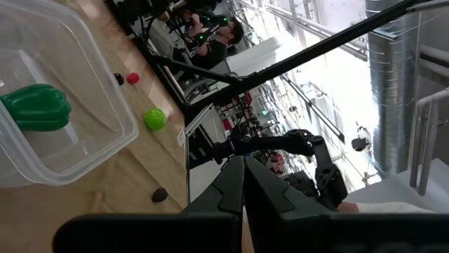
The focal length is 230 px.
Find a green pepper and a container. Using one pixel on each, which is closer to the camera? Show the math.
Green pepper: pixel (36, 104), depth ≈ 20.7 cm
Container: pixel (50, 55), depth ≈ 29.3 cm
Compare the depths: 20.7 < 29.3
Closer to the camera: green pepper
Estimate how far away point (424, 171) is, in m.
2.756
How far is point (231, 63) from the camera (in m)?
4.558
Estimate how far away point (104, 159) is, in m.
0.215
